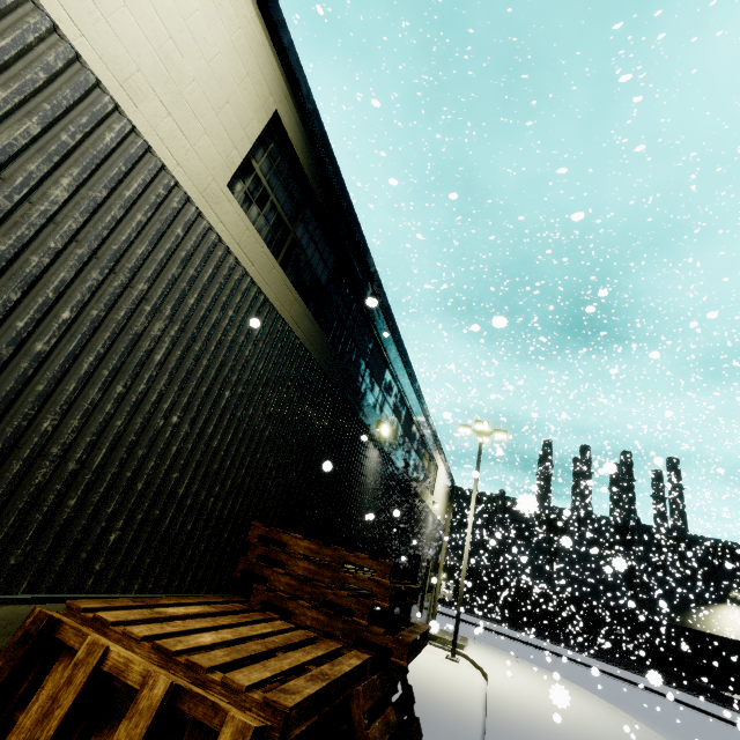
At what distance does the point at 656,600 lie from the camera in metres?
45.5

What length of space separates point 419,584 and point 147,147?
17.5m

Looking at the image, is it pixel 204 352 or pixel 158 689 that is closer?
pixel 158 689

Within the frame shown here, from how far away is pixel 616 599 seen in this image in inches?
1848

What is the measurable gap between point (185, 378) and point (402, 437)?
908cm

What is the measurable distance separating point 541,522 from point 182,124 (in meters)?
61.5

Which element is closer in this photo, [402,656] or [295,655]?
[295,655]

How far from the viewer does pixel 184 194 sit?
3559 millimetres

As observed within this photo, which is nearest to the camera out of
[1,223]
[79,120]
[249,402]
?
[1,223]

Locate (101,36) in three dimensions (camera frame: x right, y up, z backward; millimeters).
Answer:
(-2018, 2504, -2777)

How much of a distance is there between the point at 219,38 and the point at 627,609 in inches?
2501

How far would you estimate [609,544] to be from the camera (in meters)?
50.0

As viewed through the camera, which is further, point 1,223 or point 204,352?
point 204,352

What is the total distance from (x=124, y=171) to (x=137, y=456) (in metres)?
2.42

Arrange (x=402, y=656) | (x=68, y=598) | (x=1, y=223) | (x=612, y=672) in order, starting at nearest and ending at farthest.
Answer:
(x=1, y=223), (x=68, y=598), (x=402, y=656), (x=612, y=672)

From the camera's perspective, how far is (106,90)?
2848mm

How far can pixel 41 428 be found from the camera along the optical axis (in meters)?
2.64

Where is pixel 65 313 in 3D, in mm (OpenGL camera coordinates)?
(-2240, 412, -2721)

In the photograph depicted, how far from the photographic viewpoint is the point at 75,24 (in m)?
2.62

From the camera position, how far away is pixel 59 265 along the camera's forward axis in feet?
8.73

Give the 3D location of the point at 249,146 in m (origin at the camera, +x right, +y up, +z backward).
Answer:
(-1.40, 2.60, -4.30)

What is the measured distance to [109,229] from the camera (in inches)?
116

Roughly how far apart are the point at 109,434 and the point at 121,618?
1395 mm
